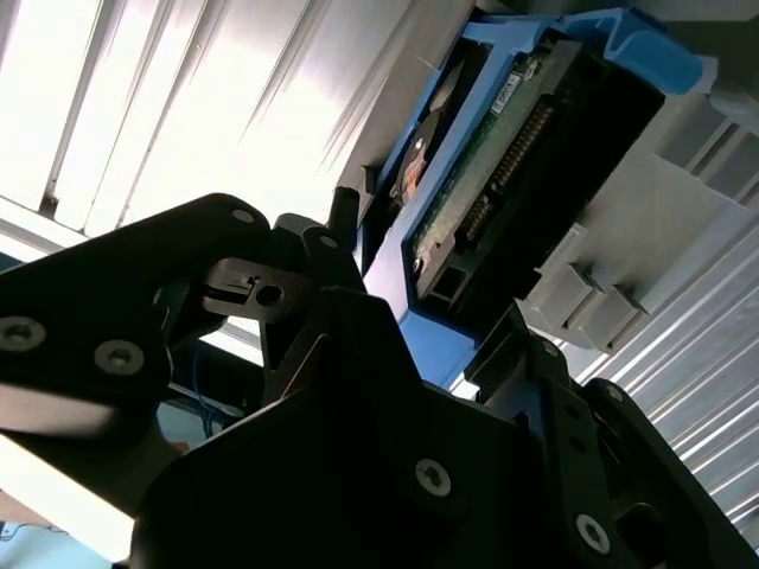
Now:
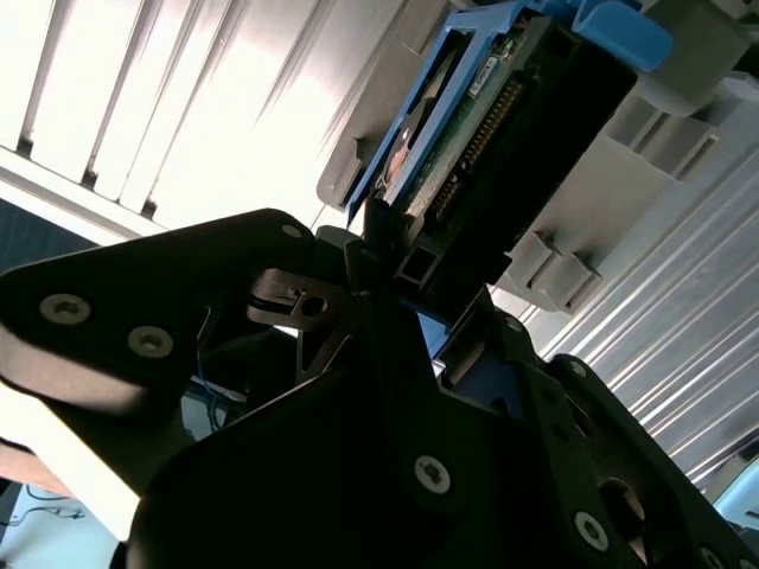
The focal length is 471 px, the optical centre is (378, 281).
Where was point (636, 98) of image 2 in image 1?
[694, 109]
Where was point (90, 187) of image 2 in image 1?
[50, 216]
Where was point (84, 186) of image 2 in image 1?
[43, 214]
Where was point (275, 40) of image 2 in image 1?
[264, 41]
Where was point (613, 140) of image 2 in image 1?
[663, 160]
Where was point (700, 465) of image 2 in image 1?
[737, 507]
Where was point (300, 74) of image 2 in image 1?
[295, 78]
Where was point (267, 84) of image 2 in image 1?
[256, 93]
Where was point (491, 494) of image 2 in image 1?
on the gripper
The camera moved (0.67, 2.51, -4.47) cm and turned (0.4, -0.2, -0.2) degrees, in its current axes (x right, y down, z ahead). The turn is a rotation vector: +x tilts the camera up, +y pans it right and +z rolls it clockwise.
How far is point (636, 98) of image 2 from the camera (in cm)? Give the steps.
Same point in image 1: (694, 109)
Lens distortion: small
With the camera's turn undone = (694, 109) rotated by (-0.4, 0.2, 0.2) degrees = (696, 113)
Disparity in x = 696 - 636 = 60 px
Pixels from centre = 696 - 378 = 318 px
Depth = (focal length × move right - pixels from centre × move ahead) / disparity = (471 × 0.67 - 318 × (-4.47)) / 60 = (315.57 - (-1421.46)) / 60 = 1737.03 / 60 = 29.0 cm
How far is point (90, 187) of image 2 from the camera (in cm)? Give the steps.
Same point in image 1: (50, 216)
Lens distortion: small
With the camera's turn undone = (50, 216) rotated by (-0.4, 0.2, 0.2) degrees = (53, 218)
Disparity in x = 53 - 90 = -37 px
Pixels from centre = 53 - 378 = -325 px
Depth = (focal length × move right - pixels from centre × move ahead) / disparity = (471 × 0.67 - (-325) × (-4.47)) / (-37) = (315.57 - 1452.75) / (-37) = -1137.18 / (-37) = 30.7 cm
